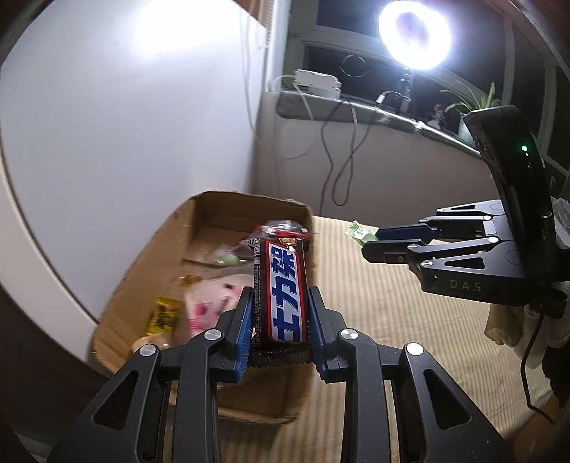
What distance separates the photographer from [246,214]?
1.029 feet

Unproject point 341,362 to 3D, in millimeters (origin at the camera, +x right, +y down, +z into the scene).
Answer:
(21, 44, 65)

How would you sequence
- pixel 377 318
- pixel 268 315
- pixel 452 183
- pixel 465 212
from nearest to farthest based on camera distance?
pixel 268 315 < pixel 465 212 < pixel 377 318 < pixel 452 183

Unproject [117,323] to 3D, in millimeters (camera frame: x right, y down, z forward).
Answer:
(-147, 79, 144)

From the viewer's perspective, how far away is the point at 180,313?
7.56 inches

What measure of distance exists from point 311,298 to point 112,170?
182 mm

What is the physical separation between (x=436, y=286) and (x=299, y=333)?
0.264ft

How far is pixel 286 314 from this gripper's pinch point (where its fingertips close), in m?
0.030

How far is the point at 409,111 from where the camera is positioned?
58.4 cm

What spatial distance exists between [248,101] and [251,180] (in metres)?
0.241

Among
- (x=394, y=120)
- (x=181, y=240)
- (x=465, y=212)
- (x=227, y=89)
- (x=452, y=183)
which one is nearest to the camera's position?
(x=465, y=212)

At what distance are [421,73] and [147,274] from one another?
1.584m

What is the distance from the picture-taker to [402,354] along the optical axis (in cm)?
6.3

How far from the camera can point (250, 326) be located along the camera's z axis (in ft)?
0.311

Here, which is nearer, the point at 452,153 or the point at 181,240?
the point at 181,240

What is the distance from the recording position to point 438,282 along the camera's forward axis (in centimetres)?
9.7

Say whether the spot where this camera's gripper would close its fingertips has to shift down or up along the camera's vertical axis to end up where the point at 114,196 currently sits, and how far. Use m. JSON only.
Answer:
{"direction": "up", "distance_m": 0.069}

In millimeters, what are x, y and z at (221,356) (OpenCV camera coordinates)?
(-22, 44, 68)

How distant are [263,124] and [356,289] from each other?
52.3cm

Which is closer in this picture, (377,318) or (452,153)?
(377,318)

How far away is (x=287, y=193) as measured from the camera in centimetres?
70.7

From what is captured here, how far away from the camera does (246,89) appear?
412mm

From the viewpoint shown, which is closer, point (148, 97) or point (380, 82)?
point (148, 97)

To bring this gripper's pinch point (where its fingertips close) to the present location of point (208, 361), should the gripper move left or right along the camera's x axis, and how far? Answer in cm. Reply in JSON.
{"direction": "left", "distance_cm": 2.4}

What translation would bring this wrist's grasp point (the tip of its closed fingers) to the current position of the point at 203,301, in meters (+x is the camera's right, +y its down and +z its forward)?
(-0.072, 0.027, 0.056)

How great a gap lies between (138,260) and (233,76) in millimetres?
358

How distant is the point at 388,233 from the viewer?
0.179 m
